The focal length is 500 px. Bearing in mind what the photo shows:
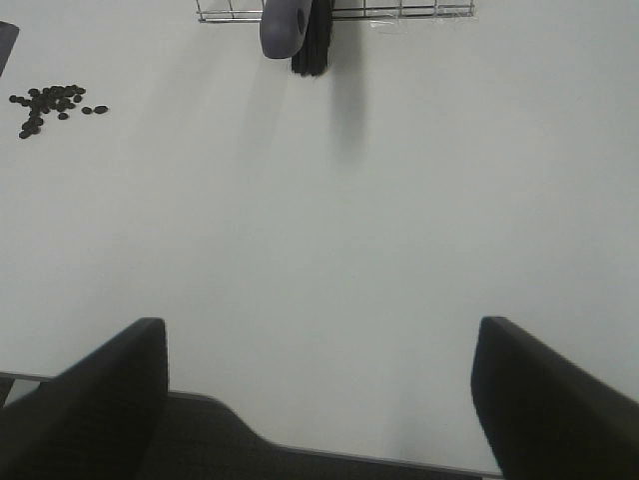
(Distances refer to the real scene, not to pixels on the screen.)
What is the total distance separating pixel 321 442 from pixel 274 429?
0.105 ft

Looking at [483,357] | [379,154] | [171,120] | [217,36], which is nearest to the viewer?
[483,357]

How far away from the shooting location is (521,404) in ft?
0.320

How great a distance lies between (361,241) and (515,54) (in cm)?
25.6

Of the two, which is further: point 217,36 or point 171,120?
point 217,36

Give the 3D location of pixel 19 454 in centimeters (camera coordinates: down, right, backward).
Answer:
(3.0, -3.9, -6.5)

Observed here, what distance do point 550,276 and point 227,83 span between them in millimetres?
345

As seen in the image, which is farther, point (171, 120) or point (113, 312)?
point (171, 120)

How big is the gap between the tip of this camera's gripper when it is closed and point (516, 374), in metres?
0.044

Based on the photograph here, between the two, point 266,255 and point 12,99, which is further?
point 12,99

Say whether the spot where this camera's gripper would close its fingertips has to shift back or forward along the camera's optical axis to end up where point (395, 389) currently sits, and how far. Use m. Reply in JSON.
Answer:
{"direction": "forward", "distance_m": 0.208}

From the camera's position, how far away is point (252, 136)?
0.461 meters

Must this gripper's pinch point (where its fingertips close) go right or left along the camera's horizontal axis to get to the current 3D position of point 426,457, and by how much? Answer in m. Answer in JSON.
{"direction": "right", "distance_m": 0.065}

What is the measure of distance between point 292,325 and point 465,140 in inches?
8.67

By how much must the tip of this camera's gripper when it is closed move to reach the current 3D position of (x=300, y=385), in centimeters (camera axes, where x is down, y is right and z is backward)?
(7.8, -1.4, -21.6)

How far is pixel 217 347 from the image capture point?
13.99 inches

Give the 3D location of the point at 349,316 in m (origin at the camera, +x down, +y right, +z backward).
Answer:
(0.067, 0.021, -0.358)

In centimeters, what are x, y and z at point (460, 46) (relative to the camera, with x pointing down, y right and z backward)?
(-17.6, 14.0, -50.2)

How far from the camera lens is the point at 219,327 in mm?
364

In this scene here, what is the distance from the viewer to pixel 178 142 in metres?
0.465

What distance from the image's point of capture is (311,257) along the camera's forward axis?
15.25 inches

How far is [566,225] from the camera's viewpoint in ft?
1.253

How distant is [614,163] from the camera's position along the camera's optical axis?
1.338ft

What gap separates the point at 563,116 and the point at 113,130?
413mm

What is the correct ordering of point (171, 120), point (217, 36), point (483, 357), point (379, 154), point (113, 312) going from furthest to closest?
1. point (217, 36)
2. point (171, 120)
3. point (379, 154)
4. point (113, 312)
5. point (483, 357)

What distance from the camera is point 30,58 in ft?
1.809

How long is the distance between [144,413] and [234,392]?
9.66 inches
